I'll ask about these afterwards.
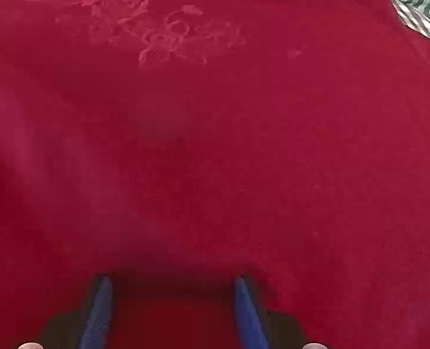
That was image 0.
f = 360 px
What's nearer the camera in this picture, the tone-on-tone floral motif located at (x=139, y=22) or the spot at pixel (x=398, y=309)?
the spot at pixel (x=398, y=309)
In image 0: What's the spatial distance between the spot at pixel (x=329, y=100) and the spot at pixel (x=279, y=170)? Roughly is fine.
approximately 6 cm
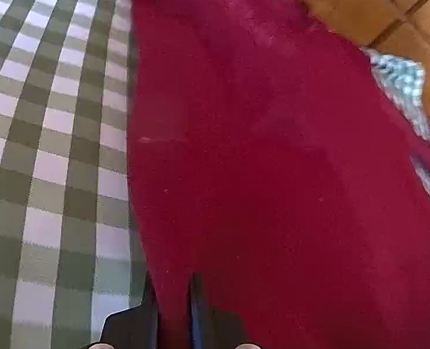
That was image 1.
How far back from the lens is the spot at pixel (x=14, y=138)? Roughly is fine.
approximately 14 cm
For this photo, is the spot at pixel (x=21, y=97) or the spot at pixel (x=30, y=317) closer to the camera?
the spot at pixel (x=30, y=317)
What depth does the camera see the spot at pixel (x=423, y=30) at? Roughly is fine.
approximately 68 cm
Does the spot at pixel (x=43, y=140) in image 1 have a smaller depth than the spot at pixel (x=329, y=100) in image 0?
yes
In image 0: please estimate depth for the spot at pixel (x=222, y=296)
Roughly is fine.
approximately 12 cm
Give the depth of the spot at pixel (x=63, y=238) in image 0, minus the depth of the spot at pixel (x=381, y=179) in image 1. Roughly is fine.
-19 cm
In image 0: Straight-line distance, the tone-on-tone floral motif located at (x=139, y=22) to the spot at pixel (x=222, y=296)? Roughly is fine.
approximately 14 cm
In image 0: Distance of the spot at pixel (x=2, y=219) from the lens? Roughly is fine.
approximately 11 cm
